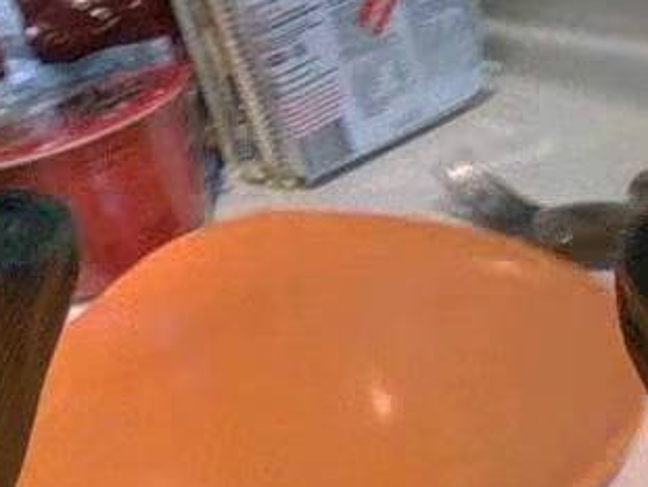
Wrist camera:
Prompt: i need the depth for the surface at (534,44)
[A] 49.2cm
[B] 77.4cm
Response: A

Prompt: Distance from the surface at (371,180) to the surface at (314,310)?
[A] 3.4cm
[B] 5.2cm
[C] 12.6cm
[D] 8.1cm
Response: C

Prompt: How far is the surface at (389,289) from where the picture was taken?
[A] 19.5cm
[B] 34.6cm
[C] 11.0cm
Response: B

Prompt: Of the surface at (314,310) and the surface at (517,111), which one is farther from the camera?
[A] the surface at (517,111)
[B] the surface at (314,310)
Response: A

